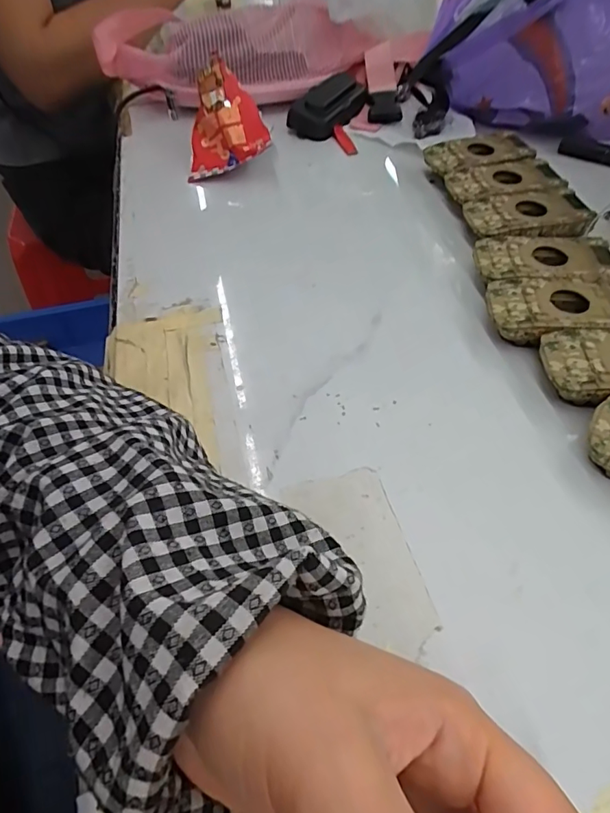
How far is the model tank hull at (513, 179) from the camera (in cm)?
43.3
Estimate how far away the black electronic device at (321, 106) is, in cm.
53.3
